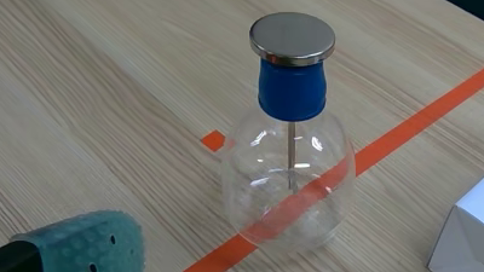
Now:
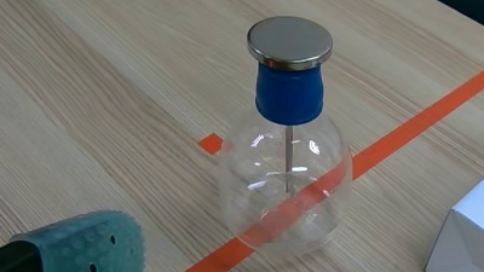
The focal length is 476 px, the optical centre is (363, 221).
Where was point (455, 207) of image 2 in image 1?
[458, 203]
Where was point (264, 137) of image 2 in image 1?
[266, 133]
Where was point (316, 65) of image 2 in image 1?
[318, 61]
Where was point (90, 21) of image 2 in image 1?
[92, 18]
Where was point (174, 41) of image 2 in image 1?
[176, 38]
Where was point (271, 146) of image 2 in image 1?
[274, 143]
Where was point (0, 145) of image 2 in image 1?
[3, 143]
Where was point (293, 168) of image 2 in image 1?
[295, 165]
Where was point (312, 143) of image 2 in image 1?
[315, 139]
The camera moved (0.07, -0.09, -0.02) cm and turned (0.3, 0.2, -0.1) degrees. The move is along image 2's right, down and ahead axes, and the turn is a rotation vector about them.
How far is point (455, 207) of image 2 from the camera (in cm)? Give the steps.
In image 1: (458, 203)
Lens distortion: small
With the camera's turn undone = (458, 203) rotated by (-0.3, -0.2, 0.1) degrees = (456, 206)
Disparity in x = 456 − 455 = 1 px, too small to triangulate
Depth ≈ 30.6 cm
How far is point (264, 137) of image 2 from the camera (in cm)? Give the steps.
In image 1: (266, 133)
Lens distortion: small
With the camera's turn undone = (266, 133) rotated by (-0.3, -0.2, 0.1) degrees = (265, 135)
Disparity in y = 135 − 137 = -2 px, too small to triangulate
Depth ≈ 29.1 cm
